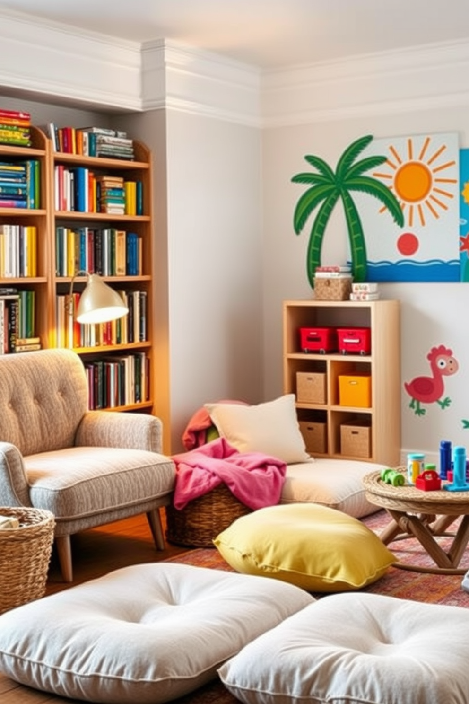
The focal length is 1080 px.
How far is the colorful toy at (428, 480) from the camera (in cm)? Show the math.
Endpoints: (415, 482), (441, 482)
Actual span ≈ 10.3 cm
Span in pixels = 441 − 415 = 26 px
Distance = focal length × actual span ÷ span in pixels = 1080 × 10.3 ÷ 26 = 427.8 cm
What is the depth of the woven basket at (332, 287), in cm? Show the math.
Endpoints: (313, 289), (351, 288)
Actual span ≈ 22.2 cm
Span in pixels = √((351 − 313)² + (289 − 288)²) = 38 px
Distance = focal length × actual span ÷ span in pixels = 1080 × 22.2 ÷ 38 = 630.9 cm
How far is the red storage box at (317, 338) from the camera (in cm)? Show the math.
Endpoints: (299, 340), (336, 340)
Actual span ≈ 21.7 cm
Span in pixels = 336 − 299 = 37 px
Distance = focal length × actual span ÷ span in pixels = 1080 × 21.7 ÷ 37 = 633.4 cm
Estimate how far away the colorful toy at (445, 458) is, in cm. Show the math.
Endpoints: (445, 440), (445, 480)
Actual span ≈ 16.6 cm
Span in pixels = 480 − 440 = 40 px
Distance = focal length × actual span ÷ span in pixels = 1080 × 16.6 ÷ 40 = 448.2 cm
